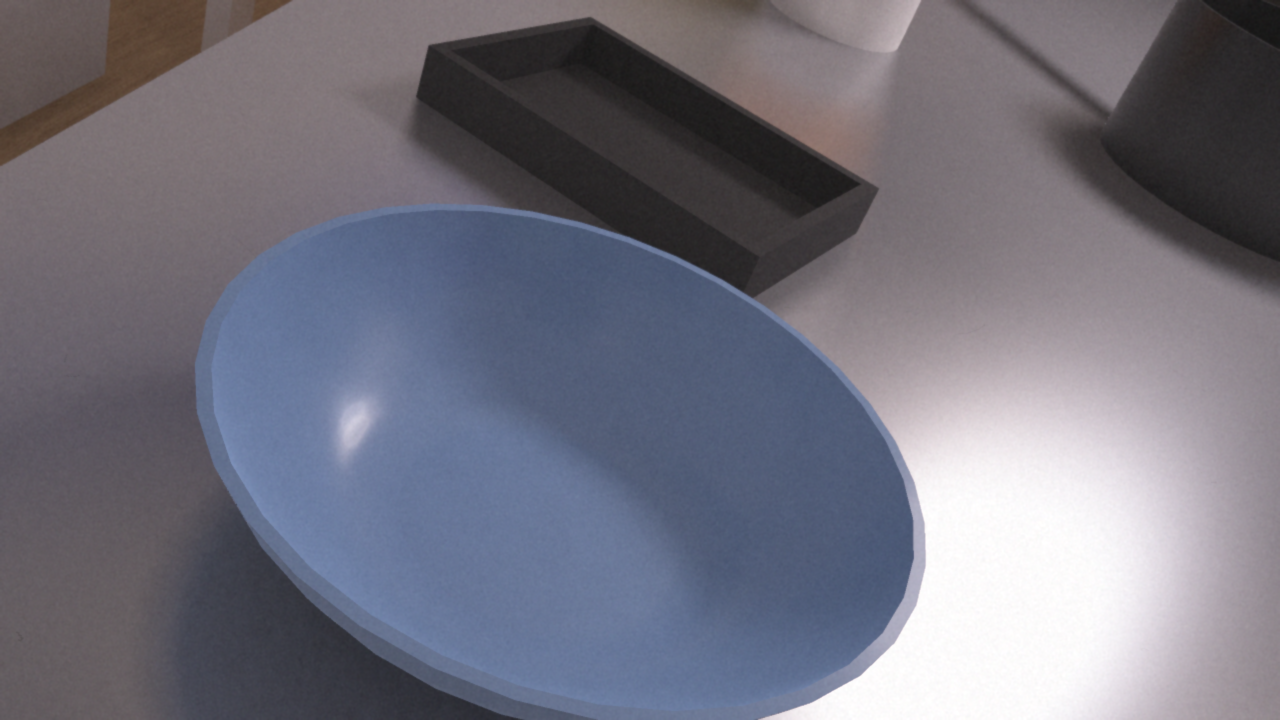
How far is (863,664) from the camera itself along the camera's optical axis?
0.22 meters

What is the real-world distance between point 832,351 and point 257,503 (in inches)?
8.78

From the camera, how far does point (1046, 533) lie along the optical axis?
346mm

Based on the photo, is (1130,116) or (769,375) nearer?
(769,375)

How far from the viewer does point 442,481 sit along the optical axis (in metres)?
0.27

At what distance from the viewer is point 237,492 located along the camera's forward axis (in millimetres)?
200

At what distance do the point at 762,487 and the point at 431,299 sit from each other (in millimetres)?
98

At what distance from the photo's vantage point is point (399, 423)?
0.28m

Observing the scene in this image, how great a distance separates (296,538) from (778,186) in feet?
0.98

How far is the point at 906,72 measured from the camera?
67.3 centimetres

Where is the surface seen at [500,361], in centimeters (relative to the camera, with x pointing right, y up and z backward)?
(-3.7, 0.0, -30.6)

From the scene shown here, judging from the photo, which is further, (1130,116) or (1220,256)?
(1130,116)

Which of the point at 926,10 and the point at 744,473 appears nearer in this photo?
the point at 744,473

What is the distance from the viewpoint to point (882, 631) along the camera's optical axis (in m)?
0.23

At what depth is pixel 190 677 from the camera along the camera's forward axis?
0.21 meters

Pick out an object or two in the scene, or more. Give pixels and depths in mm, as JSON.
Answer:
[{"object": "bowl", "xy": [558, 467], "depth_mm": 290}]

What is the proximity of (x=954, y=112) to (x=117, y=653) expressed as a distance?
54.4 centimetres

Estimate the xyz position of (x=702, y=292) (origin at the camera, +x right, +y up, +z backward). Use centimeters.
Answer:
(1.7, 1.8, -31.6)
